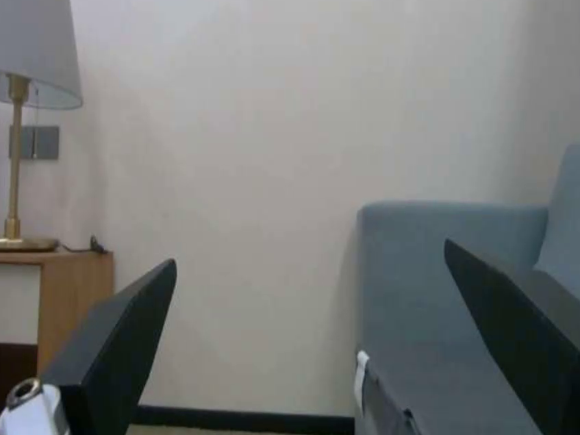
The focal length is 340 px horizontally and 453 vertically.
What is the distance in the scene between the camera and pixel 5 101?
1.01 meters

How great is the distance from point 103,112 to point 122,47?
0.18 meters

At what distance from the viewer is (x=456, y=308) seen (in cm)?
91.8

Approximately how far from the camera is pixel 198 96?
1159mm

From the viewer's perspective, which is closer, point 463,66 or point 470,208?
point 470,208

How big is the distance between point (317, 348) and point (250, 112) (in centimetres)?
63.9

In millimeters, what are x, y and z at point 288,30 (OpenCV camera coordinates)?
(-5, -479, 1154)

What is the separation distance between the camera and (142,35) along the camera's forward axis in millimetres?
1169

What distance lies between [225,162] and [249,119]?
0.14m

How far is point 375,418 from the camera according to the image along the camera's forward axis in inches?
24.08

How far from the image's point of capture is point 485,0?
114.2 centimetres

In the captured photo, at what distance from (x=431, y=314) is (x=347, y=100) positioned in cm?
57.5

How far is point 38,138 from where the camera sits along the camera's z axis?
116.5 centimetres

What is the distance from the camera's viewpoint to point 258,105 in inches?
45.35

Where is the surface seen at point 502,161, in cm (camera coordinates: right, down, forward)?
(70.5, -14.0, 112.5)

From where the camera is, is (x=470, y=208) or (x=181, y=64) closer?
(x=470, y=208)

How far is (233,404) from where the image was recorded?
1120 mm

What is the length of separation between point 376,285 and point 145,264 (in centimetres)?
76.2

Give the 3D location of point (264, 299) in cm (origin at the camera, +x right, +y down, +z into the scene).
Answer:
(-8.5, 20.5, 112.9)

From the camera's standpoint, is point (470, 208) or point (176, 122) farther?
point (176, 122)

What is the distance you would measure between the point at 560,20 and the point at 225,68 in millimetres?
1132
